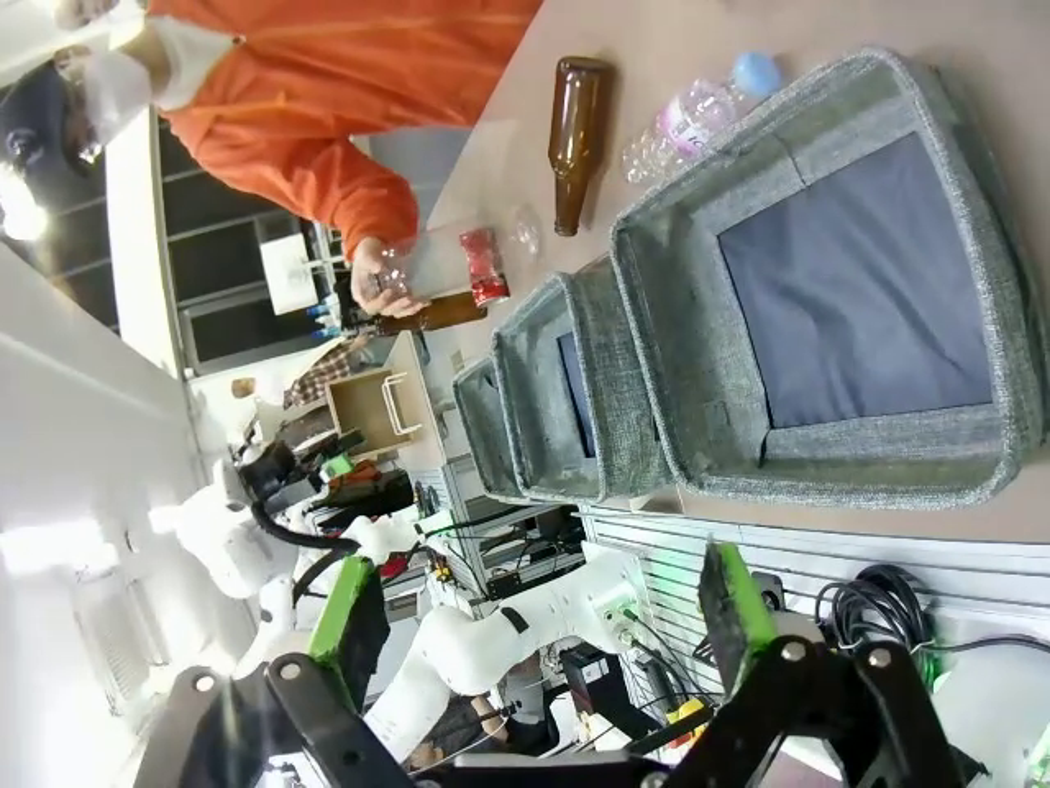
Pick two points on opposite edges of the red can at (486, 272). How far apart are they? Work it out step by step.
Physical size ~ 11.7 cm
Opposite edges: (475, 230), (494, 304)
Size in pixels = sqrt((494 - 475)**2 + (304 - 230)**2) = 76 px
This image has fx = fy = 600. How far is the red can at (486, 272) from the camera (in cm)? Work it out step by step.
Distance from the camera = focal length * physical size / size in pixels = 600 * 11.7 / 76 = 92.4 cm
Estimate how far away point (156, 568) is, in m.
3.174
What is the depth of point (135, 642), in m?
2.468
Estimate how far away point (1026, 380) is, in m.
0.213
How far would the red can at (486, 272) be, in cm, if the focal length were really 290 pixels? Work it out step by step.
Distance from the camera = focal length * physical size / size in pixels = 290 * 11.7 / 76 = 44.6 cm
